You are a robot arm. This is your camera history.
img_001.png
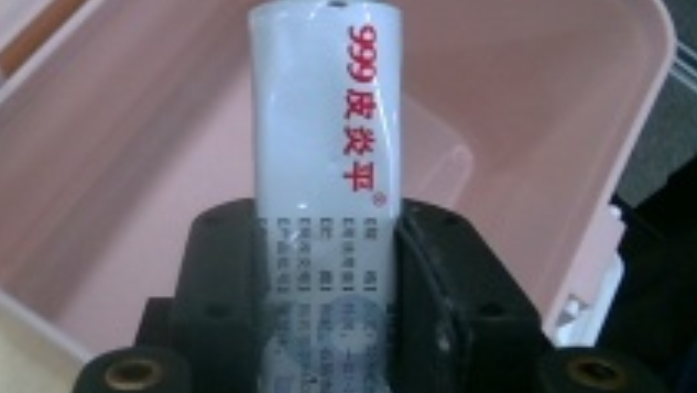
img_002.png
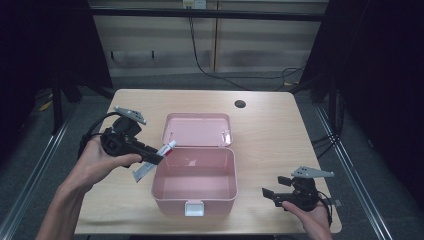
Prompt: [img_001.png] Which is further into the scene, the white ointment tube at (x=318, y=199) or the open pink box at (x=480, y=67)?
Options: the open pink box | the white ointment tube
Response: the open pink box

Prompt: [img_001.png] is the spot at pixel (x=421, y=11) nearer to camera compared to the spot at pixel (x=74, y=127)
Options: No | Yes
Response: No

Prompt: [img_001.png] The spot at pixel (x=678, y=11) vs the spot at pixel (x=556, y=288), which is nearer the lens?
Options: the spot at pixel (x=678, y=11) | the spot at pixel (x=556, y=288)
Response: the spot at pixel (x=556, y=288)

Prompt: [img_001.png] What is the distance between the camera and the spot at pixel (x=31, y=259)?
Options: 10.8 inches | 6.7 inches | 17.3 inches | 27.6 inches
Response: 10.8 inches

